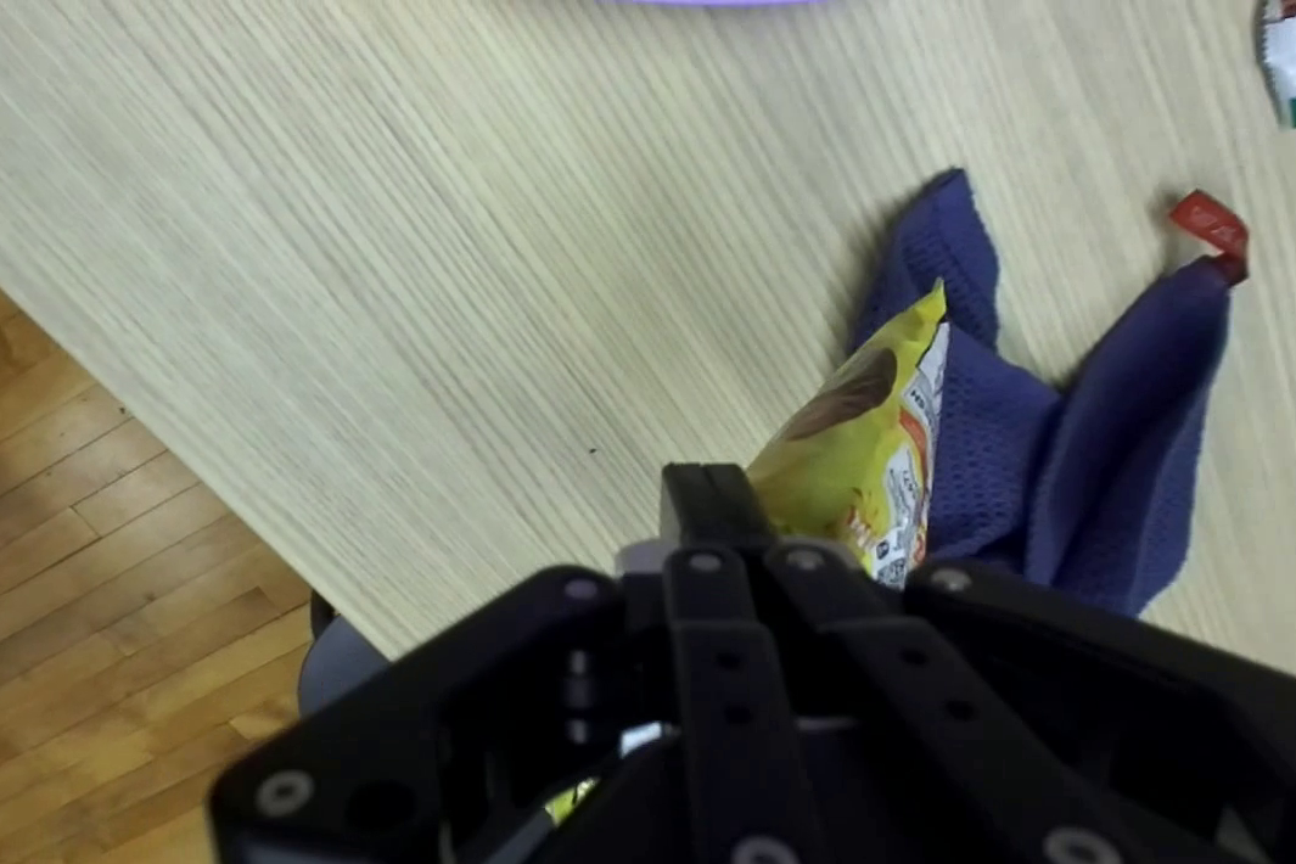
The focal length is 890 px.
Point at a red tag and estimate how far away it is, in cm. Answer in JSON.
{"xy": [1212, 229], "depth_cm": 32.4}
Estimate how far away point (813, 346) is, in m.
0.353
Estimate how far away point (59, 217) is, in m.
0.312
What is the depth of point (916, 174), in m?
0.325
